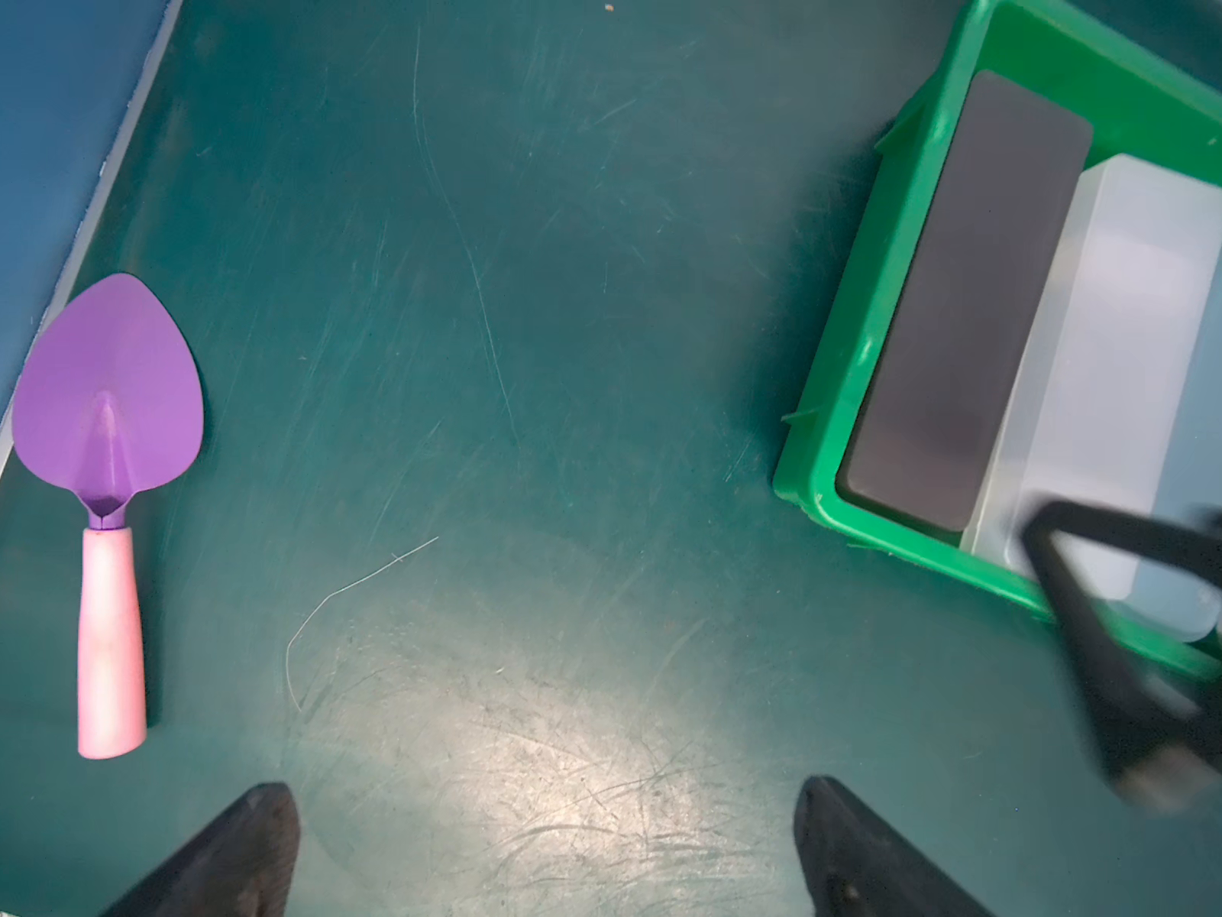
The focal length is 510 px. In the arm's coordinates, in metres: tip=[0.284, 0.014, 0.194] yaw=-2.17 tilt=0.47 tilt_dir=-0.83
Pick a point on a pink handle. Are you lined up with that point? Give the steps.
Pink handle: pixel (112, 650)
Going straight down, the gripper lands at: (512, 579)
Gap right in the image ~ -0.178 m
Gap up in the image ~ -0.020 m
Image right, in the arm's axes = (cos(yaw), sin(yaw)) = (cos(-2.17), sin(-2.17)) = (-0.564, -0.826)
Image up, in the arm's axes = (-sin(yaw), cos(yaw)) = (0.826, -0.564)
Move = gap right * image right + gap up * image up = -0.178 * (-0.564, -0.826) + (-0.020) * (0.826, -0.564) = (0.084, 0.158) m
Target = tip + move = (0.284, 0.014) + (0.084, 0.158) = (0.368, 0.172) m
Length of the move = sqrt(0.084**2 + 0.158**2) = 0.179 m
Lined up (within 0.02 m)? 0.179 >= 0.02, so no
